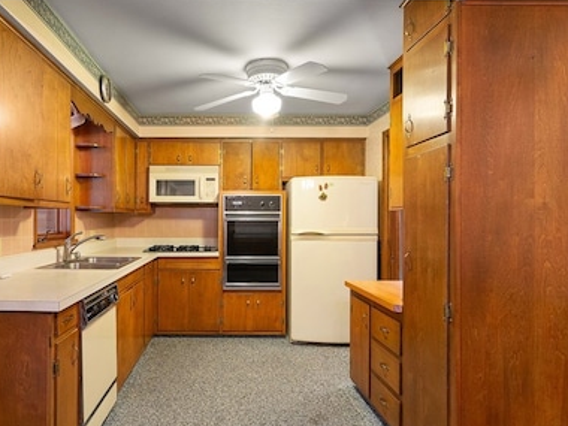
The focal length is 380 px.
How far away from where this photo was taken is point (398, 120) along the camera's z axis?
8.73 ft

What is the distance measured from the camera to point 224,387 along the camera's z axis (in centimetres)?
274

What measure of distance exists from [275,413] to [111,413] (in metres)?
1.07

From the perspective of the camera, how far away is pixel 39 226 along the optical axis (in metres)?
2.59

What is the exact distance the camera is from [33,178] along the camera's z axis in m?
1.88

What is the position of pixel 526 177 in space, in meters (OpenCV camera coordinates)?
(0.97, -0.14, 1.75)

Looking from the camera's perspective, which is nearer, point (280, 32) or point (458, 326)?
point (458, 326)

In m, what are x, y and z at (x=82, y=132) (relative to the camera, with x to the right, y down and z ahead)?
(-1.94, -0.77, 3.36)

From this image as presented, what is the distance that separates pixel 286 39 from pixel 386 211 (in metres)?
2.13

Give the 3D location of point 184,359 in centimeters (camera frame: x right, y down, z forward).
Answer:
(-93, 134, 328)

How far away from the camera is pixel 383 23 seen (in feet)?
8.40

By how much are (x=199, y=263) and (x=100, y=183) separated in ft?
4.43

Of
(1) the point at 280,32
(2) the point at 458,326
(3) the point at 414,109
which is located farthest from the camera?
(1) the point at 280,32

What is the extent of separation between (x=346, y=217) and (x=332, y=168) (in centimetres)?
83

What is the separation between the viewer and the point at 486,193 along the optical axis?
1.72 m

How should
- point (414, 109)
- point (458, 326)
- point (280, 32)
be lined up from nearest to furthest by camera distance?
point (458, 326) < point (414, 109) < point (280, 32)

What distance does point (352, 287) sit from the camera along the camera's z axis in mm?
2848

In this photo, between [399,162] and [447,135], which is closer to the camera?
[447,135]

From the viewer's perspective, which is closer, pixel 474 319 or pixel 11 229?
pixel 474 319

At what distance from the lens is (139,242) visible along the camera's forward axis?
4514mm

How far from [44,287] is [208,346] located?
225 cm

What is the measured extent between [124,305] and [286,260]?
1.98m

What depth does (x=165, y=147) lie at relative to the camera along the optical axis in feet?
14.2
